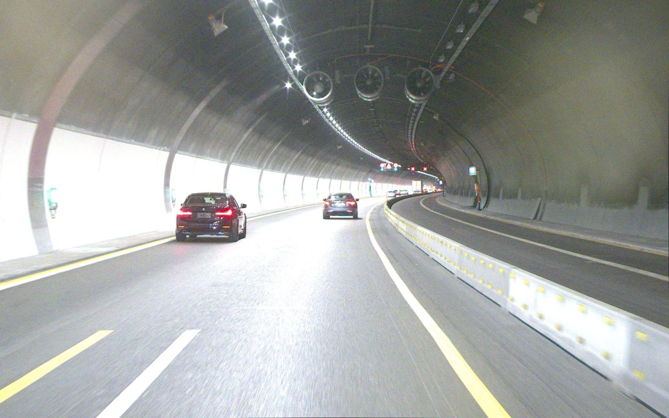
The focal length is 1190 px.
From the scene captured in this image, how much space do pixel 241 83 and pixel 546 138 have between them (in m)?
16.1

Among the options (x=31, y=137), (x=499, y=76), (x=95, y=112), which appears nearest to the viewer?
(x=31, y=137)

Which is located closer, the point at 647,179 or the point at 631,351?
the point at 631,351

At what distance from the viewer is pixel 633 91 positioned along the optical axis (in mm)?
36623

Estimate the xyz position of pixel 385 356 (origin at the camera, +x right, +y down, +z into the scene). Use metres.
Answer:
(0.49, 1.39, 11.00)

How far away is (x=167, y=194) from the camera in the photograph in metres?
46.0

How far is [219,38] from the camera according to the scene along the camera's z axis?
37.9 metres

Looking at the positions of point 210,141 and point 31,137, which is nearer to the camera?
point 31,137

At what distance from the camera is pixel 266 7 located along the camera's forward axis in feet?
121

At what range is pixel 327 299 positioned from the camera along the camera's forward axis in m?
16.8

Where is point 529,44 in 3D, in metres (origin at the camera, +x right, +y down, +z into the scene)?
(7.00, -5.67, 42.33)

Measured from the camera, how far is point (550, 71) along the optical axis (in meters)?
44.5

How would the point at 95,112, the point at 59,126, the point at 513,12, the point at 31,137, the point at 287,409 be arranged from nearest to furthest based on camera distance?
the point at 287,409 < the point at 31,137 < the point at 59,126 < the point at 95,112 < the point at 513,12

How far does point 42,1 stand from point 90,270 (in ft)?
16.5

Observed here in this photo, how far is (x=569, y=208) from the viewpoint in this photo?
175ft

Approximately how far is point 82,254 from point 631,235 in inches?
790

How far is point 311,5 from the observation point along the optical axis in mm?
40414

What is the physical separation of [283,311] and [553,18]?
2348cm

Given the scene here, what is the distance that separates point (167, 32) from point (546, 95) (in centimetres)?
2149

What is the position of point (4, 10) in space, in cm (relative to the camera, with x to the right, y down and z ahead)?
(-571, -335, 2079)

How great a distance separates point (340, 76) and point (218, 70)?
1592 cm

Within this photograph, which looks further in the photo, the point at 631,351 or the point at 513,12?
the point at 513,12

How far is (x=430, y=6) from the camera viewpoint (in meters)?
42.6
